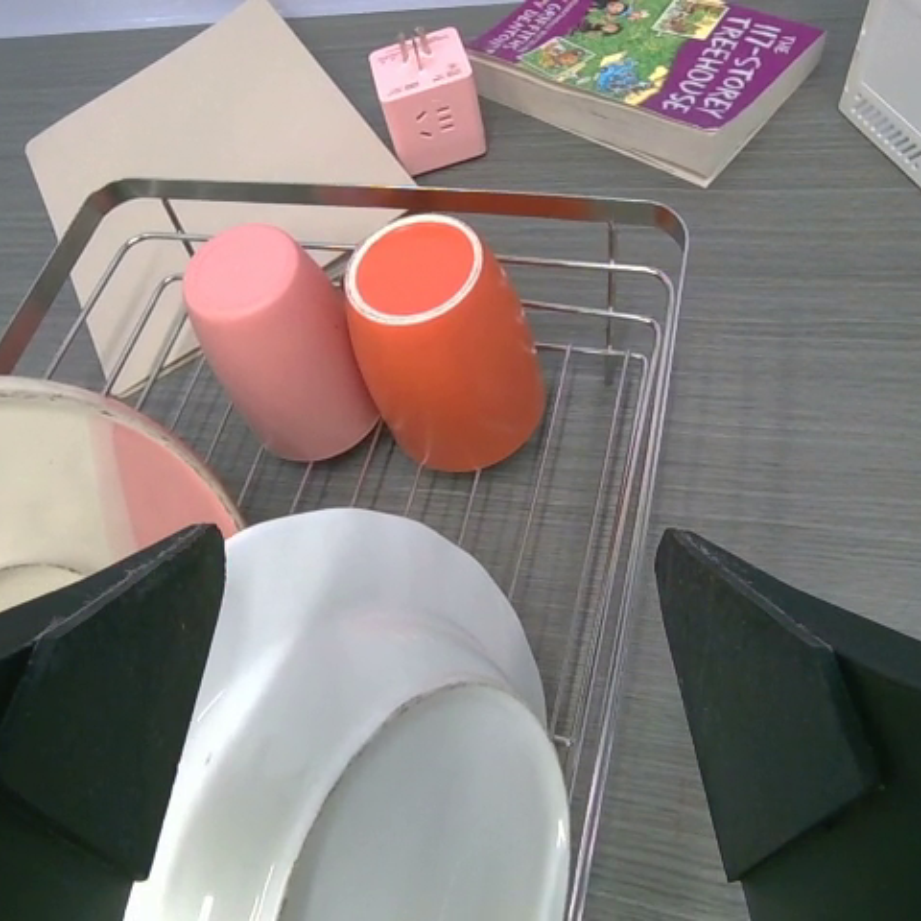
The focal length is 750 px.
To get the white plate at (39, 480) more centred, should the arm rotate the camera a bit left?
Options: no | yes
yes
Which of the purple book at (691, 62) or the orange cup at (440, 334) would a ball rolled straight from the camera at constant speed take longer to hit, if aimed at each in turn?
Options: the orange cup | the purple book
the purple book
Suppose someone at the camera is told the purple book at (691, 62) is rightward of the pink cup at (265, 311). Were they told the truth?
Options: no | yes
yes
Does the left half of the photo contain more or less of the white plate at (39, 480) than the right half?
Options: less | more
more
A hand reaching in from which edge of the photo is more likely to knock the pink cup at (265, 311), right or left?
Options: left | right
left
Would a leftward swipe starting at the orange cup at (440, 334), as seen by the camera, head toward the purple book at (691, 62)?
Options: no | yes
no
